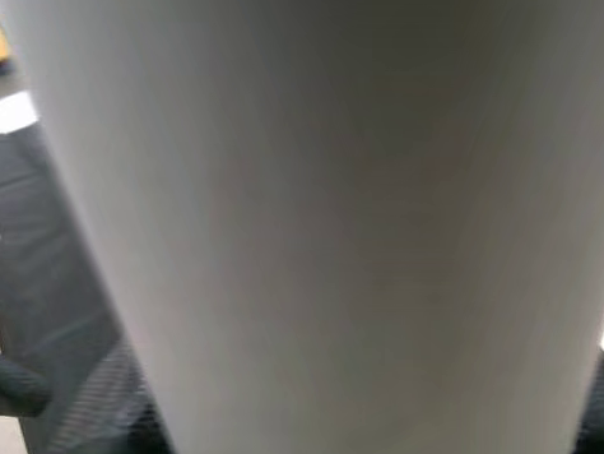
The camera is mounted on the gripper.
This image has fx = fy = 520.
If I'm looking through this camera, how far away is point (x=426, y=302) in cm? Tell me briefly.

4.7 centimetres, roughly.

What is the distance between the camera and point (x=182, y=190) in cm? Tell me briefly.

Estimated at 4.5 centimetres.

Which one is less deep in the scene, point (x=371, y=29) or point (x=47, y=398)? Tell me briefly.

Point (x=371, y=29), I think.

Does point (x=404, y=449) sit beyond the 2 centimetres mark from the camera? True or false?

True.

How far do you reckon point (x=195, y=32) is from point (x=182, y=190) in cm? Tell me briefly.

About 1.3 centimetres, straight-line.

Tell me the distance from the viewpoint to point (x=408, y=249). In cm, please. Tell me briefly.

Depth: 4.5 centimetres.

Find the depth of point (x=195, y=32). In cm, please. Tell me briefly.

3.8 centimetres from the camera.

